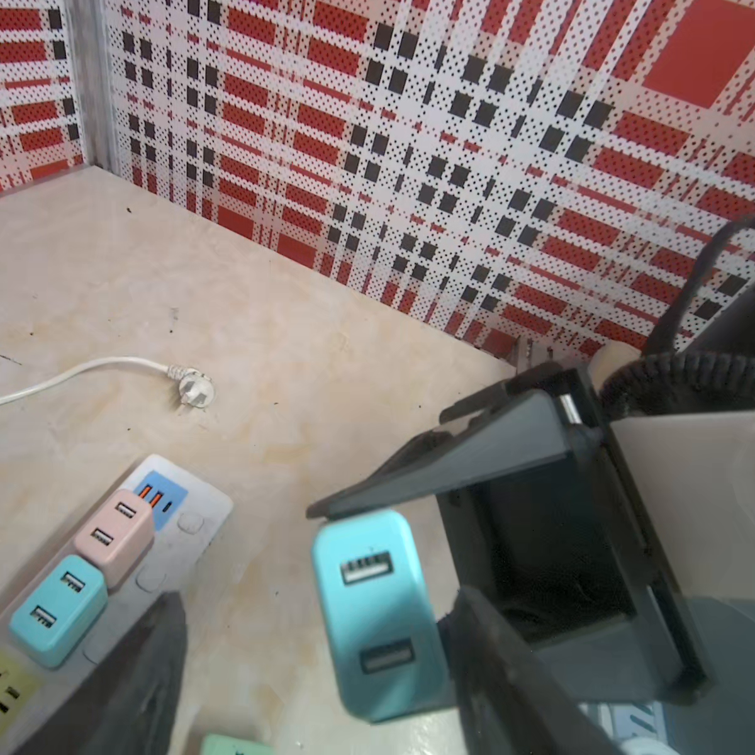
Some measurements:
Query: In the camera's view, shifting the gripper which way, left or right, would widen the sideways gap to the white strip?
Result: right
Query: When swapping the plug and the pink charger near 112,536, which object travels toward the right of the frame: the plug or the pink charger near 112,536?
Result: the pink charger
Query: If someone pokes the left side of the plug from the camera's perspective, does it slide farther or closer with respect to the pink charger near 112,536?
Result: farther
Query: Would a camera move just long enough to touch the plug be too short to touch the teal charger near 59,608?
Result: yes
Query: Towing the plug and the pink charger near 112,536 away from the lens together, is the pink charger near 112,536 the trailing one?
Result: no
Query: Seen from the camera, which direction should I sweep my arm to get from the teal charger near 59,608 over to the white strip: right or left?
Result: right
